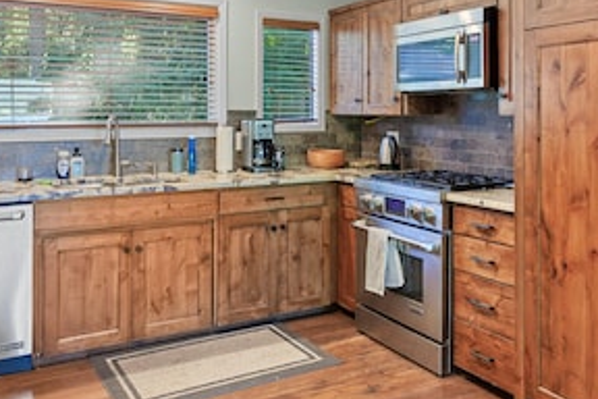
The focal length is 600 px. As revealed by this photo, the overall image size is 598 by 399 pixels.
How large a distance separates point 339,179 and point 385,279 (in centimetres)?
80

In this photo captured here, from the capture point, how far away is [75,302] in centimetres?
336

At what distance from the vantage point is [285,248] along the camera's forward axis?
395 cm

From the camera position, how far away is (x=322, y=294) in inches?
163

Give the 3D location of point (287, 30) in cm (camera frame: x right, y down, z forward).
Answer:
(-9, -131, 450)

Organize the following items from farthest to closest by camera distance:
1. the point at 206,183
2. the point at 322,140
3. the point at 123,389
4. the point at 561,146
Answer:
the point at 322,140, the point at 206,183, the point at 123,389, the point at 561,146

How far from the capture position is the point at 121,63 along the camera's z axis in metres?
3.95

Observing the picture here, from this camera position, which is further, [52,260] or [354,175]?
[354,175]

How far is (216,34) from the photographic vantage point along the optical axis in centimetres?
421

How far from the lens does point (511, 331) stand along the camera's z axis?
2.84 meters

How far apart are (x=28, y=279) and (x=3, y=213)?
37 cm

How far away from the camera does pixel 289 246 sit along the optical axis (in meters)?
3.96

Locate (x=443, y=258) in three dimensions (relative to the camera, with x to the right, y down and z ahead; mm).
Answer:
(737, 288, 3114)

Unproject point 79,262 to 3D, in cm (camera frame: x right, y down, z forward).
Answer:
(-120, 33, 334)

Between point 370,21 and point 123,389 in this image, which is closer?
point 123,389

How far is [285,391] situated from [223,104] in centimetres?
208

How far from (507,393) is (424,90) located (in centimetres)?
173

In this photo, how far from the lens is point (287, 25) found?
4473 mm

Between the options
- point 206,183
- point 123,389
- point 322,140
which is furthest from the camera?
point 322,140

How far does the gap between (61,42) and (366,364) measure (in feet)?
8.84

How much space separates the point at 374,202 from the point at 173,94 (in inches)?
64.1

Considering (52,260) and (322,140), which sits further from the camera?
(322,140)

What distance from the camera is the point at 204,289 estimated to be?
3.71 metres
